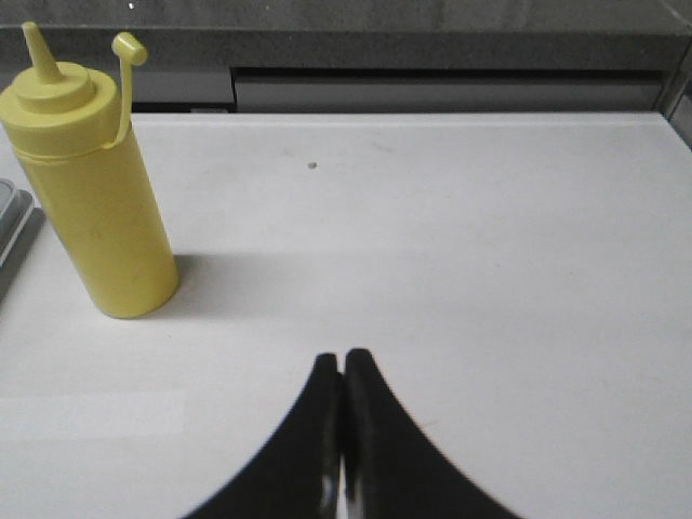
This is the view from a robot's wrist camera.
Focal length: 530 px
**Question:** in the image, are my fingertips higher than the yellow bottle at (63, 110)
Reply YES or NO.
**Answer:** NO.

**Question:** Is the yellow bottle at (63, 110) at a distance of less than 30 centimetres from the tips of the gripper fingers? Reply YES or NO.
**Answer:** YES.

